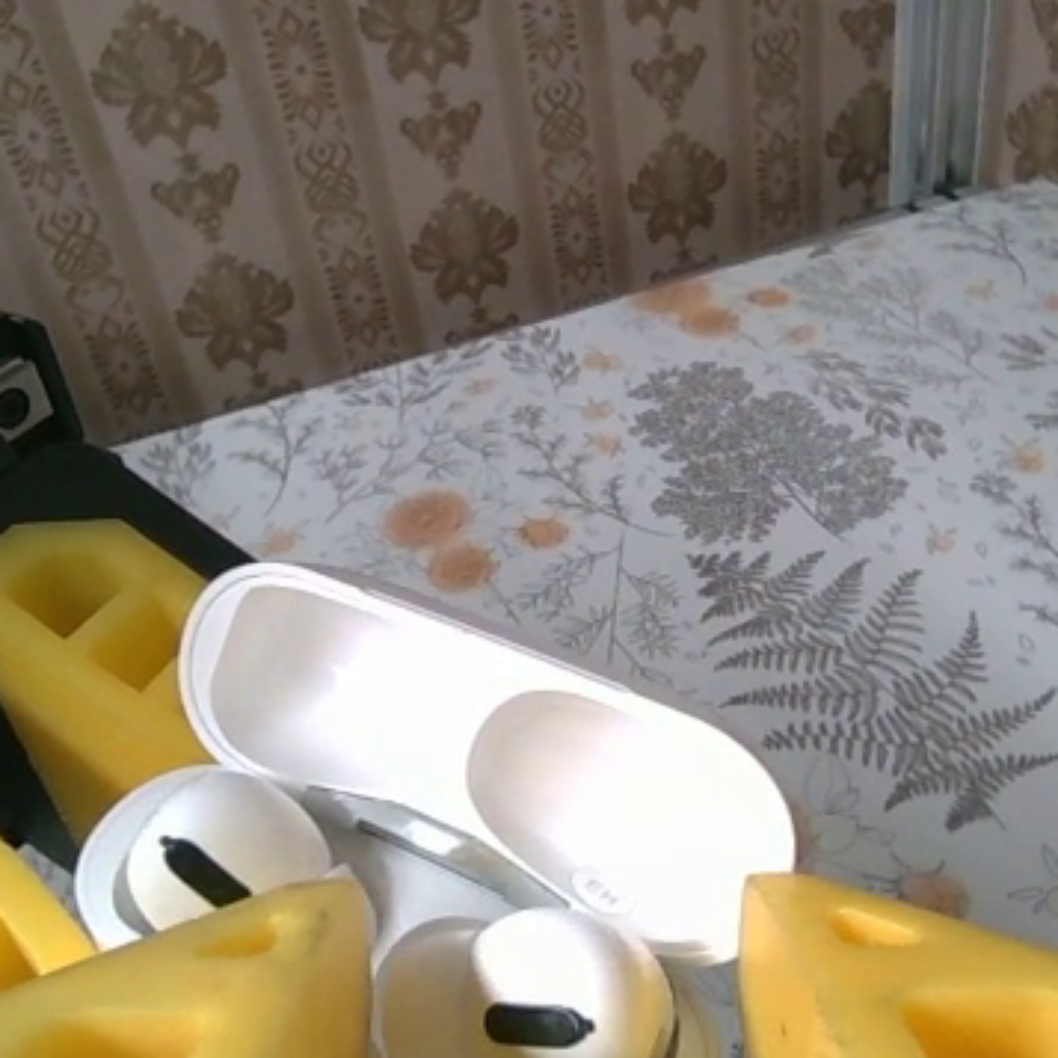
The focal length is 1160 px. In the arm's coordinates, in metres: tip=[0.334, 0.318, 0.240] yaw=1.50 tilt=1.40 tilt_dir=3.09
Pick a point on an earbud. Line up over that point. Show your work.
Earbud: pixel (502, 1003)
Where the gripper would land: (553, 932)
Error right in the picture ≈ -0.003 m
Error up in the picture ≈ -0.008 m
Picture right, in the arm's axes = (cos(yaw), sin(yaw)) = (cos(1.50), sin(1.50)) = (0.071, 0.997)
Picture up, in the arm's axes = (-sin(yaw), cos(yaw)) = (-0.997, 0.071)
Move = error right · picture right + error up · picture up = -0.003 · (0.071, 0.997) + (-0.008) · (-0.997, 0.071) = (0.008, -0.004) m
Target = tip + move = (0.334, 0.318) + (0.008, -0.004) = (0.342, 0.314) m
Distance to move = √(0.008² + (-0.004)²) = 0.009 m
Lined up already (within 0.02 m)? 0.009 < 0.02, so yes
